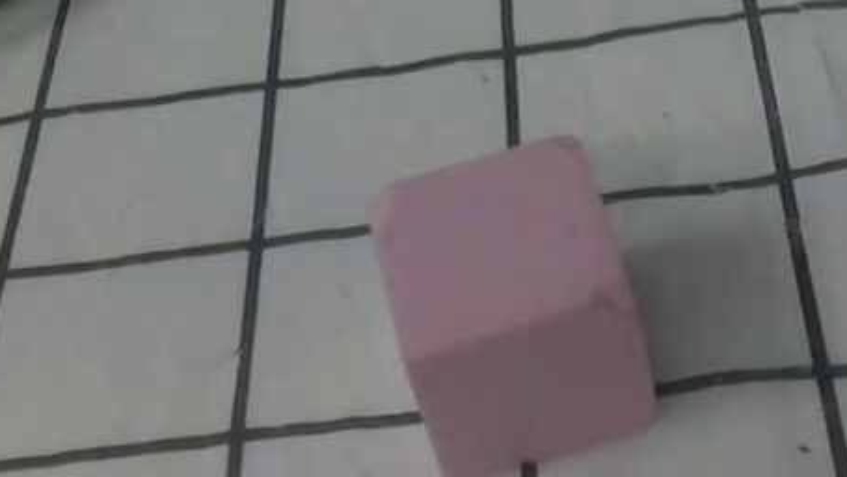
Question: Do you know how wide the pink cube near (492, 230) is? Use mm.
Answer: approx. 33 mm

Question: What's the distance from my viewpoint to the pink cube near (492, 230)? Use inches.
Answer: approx. 9.8 in

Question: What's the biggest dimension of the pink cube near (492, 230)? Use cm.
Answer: approx. 4.7 cm

